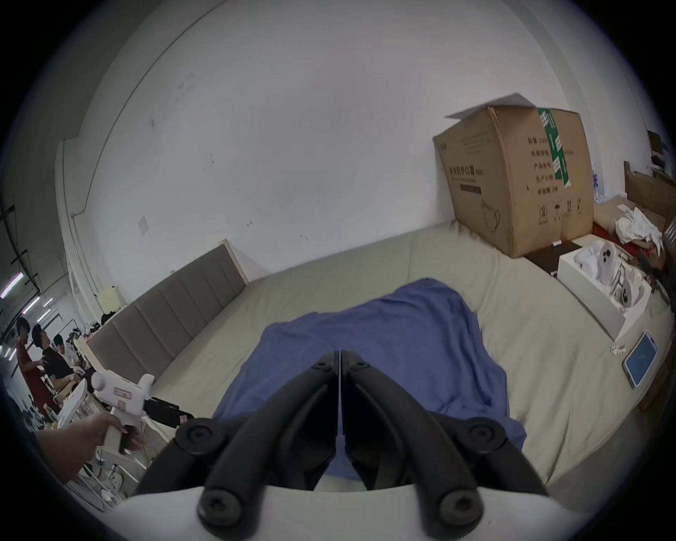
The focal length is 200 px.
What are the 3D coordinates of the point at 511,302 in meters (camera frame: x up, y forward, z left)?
(-0.077, 0.363, -0.423)

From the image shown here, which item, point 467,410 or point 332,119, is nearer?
point 467,410

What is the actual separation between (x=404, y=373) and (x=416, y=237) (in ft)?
2.581

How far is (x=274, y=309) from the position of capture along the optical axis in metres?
0.837

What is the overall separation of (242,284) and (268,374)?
1055 mm

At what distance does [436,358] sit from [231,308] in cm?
109.6

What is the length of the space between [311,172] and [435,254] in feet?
2.656

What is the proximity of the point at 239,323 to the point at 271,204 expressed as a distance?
74.9 cm

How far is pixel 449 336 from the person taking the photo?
14.77 inches

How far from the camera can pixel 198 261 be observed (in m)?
1.046

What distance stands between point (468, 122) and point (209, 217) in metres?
1.641

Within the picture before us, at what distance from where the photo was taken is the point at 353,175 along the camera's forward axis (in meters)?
1.037

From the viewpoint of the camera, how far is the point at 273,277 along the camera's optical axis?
128.1 centimetres

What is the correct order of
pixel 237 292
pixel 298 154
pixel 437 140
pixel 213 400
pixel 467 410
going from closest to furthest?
pixel 467 410 < pixel 213 400 < pixel 437 140 < pixel 298 154 < pixel 237 292

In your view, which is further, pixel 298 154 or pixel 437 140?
pixel 298 154

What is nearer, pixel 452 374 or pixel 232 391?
pixel 452 374

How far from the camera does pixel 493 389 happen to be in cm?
22.8

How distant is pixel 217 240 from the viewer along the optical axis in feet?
4.451

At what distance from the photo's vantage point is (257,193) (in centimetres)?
115.7

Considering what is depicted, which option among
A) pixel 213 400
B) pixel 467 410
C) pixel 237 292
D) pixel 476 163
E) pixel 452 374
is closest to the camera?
pixel 467 410

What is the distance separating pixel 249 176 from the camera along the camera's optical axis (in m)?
1.115

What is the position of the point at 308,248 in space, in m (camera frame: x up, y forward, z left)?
(0.144, 1.271, 0.190)

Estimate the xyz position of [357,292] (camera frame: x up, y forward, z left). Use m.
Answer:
(-0.076, 0.705, -0.069)
